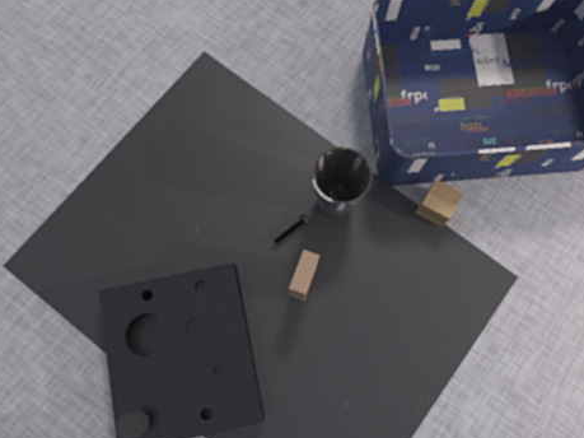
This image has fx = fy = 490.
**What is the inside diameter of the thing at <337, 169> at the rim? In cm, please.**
4.7 cm.

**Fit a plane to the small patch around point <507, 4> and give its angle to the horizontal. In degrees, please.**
90 deg.

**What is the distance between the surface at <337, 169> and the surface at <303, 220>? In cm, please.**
5.8 cm.

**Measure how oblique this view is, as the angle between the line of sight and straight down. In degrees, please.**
15 deg.

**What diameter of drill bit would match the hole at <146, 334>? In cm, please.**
3.7 cm.

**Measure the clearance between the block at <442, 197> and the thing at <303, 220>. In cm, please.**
10.3 cm.

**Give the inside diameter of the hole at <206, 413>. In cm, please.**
1.0 cm.

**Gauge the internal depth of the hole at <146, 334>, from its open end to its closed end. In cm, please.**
1.7 cm.

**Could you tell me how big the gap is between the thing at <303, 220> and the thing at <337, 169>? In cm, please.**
1.6 cm.

